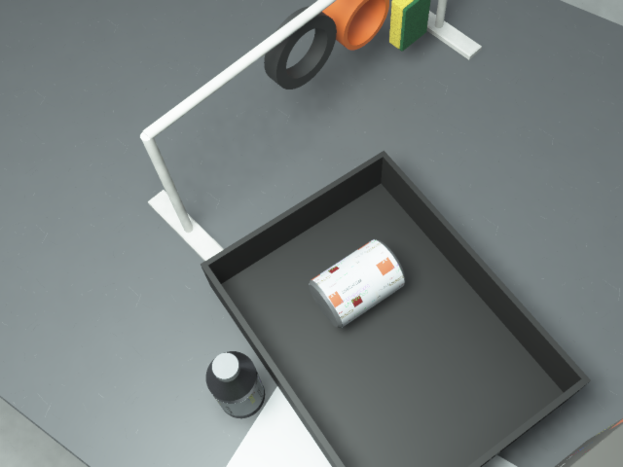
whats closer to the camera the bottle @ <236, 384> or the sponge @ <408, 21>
The bottle
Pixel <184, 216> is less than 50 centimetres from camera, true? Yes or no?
No
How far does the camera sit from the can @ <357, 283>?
88.0 centimetres
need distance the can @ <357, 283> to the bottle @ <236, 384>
20.2 centimetres
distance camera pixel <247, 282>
96.7 centimetres
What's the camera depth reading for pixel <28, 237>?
102.1 centimetres
